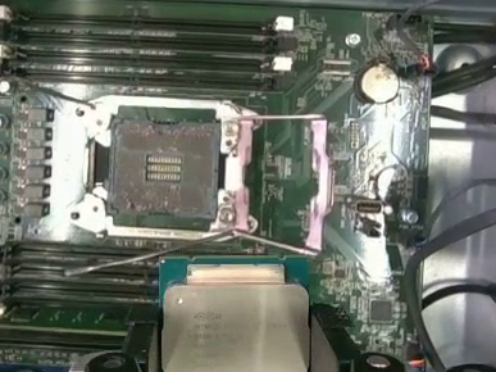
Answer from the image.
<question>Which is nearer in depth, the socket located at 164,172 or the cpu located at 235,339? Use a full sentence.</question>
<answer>Of the two, the socket located at 164,172 and the cpu located at 235,339, the one nearest the camera is the cpu.</answer>
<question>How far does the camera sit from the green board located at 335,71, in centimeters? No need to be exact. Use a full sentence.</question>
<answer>The green board located at 335,71 is at a depth of 28 cm.</answer>
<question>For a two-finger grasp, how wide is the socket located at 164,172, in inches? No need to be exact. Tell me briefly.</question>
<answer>The width of the socket located at 164,172 is 4 in.</answer>
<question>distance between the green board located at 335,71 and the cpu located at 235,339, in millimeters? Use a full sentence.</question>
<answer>The distance separating the green board located at 335,71 and the cpu located at 235,339 is roughly 176 mm.</answer>
